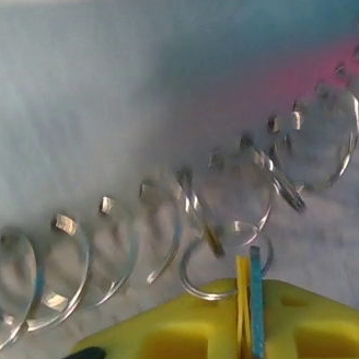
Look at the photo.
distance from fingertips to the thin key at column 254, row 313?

2.4 cm

